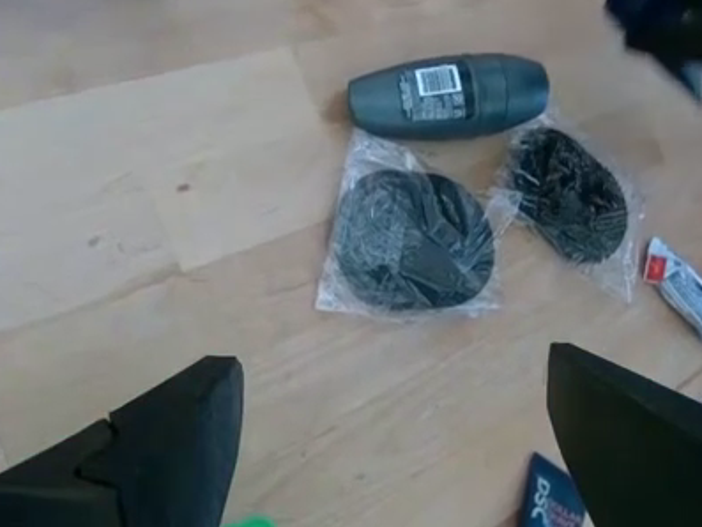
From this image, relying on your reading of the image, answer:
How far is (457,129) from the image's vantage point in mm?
312

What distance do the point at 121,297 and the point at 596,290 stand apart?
0.284 m

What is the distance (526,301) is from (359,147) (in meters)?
0.135

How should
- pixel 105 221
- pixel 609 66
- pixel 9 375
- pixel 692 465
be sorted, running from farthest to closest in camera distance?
1. pixel 609 66
2. pixel 105 221
3. pixel 9 375
4. pixel 692 465

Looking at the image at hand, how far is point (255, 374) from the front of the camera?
0.882 feet

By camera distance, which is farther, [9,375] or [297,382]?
[297,382]

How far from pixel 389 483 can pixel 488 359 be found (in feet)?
0.293

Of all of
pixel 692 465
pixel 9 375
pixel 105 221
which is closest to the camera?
pixel 692 465

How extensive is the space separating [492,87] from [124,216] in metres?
0.198

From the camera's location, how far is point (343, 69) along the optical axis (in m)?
0.316

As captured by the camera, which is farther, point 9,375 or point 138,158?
point 138,158

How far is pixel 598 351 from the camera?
14.20 inches

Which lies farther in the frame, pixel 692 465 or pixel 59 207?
pixel 59 207

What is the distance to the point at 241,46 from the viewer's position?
0.292m

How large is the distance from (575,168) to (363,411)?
209mm

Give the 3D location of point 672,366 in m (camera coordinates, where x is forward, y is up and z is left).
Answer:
(0.387, -0.070, -0.216)

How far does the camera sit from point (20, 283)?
234mm

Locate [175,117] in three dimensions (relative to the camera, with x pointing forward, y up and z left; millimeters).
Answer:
(272, 70, 84)

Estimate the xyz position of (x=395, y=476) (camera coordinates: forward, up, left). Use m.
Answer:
(0.290, -0.108, -0.022)

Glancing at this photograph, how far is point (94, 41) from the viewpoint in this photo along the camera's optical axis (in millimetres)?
262

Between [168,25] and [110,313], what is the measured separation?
0.468ft

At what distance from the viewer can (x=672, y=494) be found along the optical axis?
71mm

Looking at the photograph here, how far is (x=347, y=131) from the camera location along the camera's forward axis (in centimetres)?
31.0
